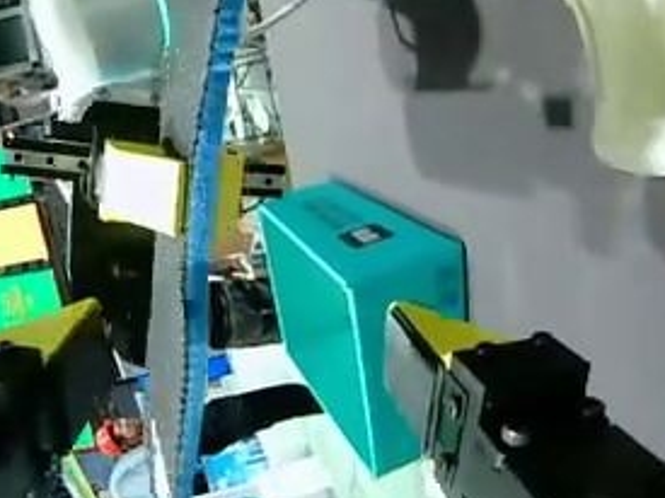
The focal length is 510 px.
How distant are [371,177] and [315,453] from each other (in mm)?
5412

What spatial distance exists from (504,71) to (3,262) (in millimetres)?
6878

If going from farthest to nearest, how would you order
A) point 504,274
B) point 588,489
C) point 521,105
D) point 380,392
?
point 380,392
point 504,274
point 521,105
point 588,489

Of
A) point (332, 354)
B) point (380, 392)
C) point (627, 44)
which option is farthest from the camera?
point (332, 354)

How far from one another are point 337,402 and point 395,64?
1.665ft

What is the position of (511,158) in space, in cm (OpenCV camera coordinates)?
(16.2, -7.4, 43.7)

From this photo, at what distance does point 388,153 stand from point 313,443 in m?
5.42

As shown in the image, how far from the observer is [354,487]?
4.69 m

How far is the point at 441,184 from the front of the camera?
0.56 m

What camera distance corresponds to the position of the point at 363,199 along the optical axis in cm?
74.1

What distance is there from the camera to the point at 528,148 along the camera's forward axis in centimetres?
41.1

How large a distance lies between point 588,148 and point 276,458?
5.75 metres

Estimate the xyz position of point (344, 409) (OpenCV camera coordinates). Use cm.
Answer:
(2.3, 24.9, 76.3)

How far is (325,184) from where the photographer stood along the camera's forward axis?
83.8cm

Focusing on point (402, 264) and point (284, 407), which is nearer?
point (402, 264)

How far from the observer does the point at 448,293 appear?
56.6cm

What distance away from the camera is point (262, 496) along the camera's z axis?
5.39 metres

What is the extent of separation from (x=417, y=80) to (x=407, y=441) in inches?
17.38

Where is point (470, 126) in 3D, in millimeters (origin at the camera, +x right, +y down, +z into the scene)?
(136, -114, 479)

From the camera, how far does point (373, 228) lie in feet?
2.09

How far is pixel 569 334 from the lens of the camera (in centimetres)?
43.2

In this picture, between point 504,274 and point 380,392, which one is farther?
point 380,392

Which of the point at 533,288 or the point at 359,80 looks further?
the point at 359,80
